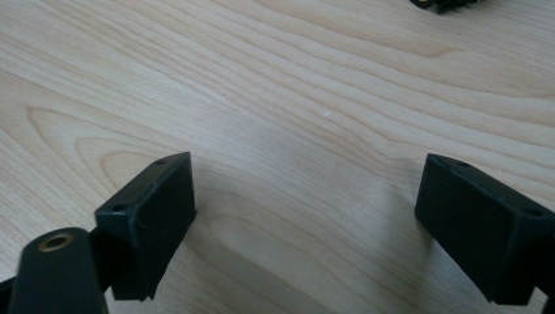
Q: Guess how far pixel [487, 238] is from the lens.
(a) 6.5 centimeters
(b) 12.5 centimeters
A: a
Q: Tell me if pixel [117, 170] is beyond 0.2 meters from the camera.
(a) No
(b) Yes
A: a
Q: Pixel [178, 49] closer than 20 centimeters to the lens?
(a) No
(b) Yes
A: b
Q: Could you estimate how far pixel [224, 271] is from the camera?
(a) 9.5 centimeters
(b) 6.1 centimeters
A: a
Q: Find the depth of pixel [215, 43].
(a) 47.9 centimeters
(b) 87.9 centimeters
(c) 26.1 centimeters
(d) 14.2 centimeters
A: d
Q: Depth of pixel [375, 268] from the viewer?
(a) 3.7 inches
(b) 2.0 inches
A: a
